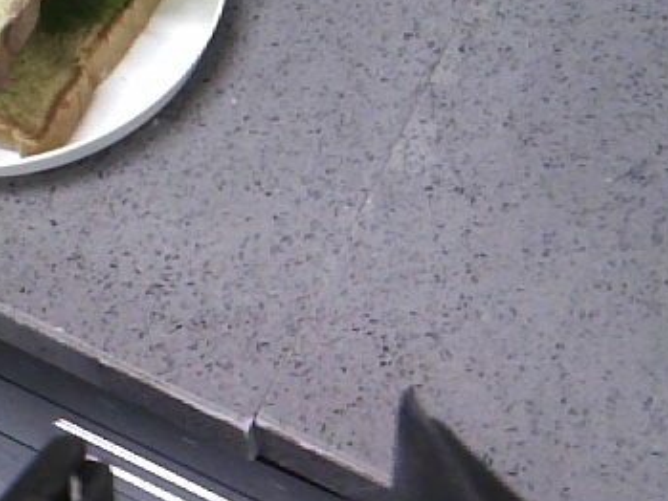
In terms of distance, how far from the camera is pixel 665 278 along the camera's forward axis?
33.9 cm

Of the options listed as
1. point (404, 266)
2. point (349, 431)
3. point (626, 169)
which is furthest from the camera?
point (626, 169)

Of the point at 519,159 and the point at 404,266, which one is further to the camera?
the point at 519,159

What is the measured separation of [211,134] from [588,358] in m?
0.157

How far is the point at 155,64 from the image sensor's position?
1.201ft

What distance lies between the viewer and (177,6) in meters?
0.381

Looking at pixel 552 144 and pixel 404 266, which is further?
pixel 552 144

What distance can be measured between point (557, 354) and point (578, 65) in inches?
4.84

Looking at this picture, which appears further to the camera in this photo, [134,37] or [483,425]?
[134,37]

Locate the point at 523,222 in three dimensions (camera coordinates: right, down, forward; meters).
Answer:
(0.067, -0.010, 0.347)

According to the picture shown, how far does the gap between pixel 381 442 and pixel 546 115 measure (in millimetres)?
144

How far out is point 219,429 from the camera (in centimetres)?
31.5

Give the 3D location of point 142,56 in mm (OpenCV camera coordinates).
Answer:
(-76, -77, 368)

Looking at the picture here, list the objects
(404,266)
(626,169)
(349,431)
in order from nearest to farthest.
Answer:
1. (349,431)
2. (404,266)
3. (626,169)

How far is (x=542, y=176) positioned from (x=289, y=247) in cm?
9.7

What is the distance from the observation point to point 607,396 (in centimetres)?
31.8

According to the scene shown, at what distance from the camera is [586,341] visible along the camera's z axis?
32.7 centimetres

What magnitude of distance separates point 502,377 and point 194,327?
0.341 feet

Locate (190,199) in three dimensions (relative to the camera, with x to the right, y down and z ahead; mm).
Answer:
(-53, -19, 346)

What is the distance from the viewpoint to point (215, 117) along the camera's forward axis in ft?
1.193

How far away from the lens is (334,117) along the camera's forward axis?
36.6cm

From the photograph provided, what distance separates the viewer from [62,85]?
0.343 m

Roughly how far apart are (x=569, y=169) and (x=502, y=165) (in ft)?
0.078
